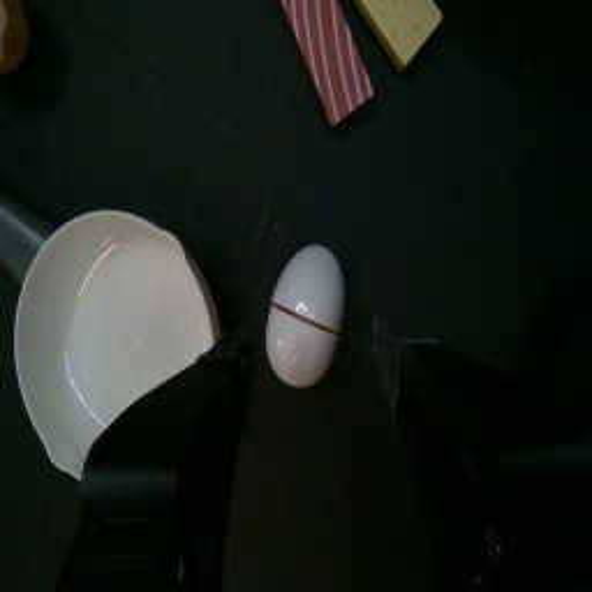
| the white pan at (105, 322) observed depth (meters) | 0.219 |
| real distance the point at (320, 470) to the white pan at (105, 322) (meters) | 0.148 |
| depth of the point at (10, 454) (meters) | 0.250 |
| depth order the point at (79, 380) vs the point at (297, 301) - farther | point at (79, 380) |
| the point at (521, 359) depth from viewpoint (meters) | 0.206 |
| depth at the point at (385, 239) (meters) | 0.208 |
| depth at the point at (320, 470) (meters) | 0.226 |
